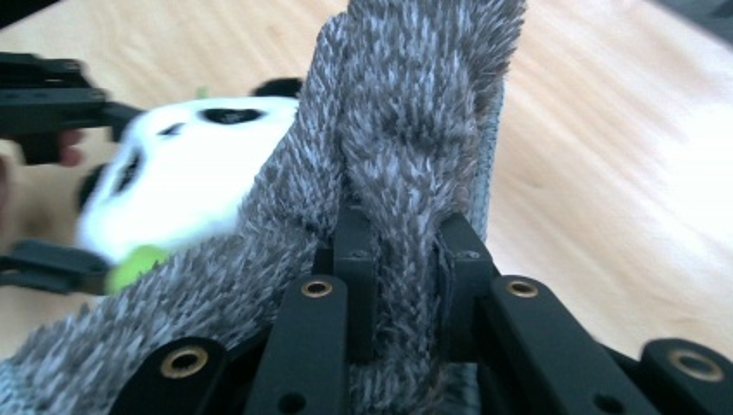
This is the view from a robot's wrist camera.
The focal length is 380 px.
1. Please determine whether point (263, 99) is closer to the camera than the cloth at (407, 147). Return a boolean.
false
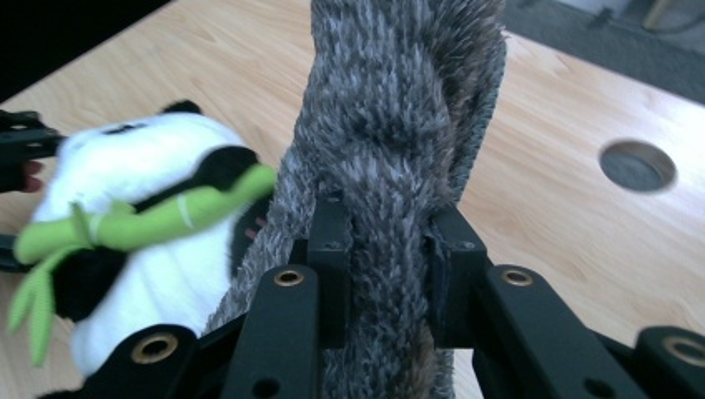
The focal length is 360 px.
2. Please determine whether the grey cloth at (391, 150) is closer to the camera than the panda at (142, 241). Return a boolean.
true
